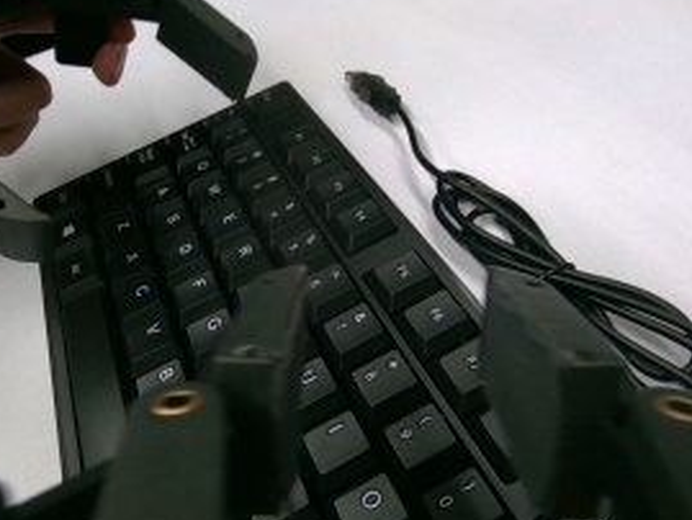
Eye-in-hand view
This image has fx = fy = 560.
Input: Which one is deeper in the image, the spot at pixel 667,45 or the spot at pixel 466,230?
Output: That would be the spot at pixel 667,45.
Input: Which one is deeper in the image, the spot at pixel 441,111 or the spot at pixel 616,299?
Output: That would be the spot at pixel 441,111.
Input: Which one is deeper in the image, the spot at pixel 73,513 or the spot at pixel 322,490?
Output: That would be the spot at pixel 322,490.
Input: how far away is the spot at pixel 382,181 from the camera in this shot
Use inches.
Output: The depth is 9.3 inches.
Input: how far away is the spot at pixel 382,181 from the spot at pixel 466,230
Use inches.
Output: Estimated: 2.1 inches.
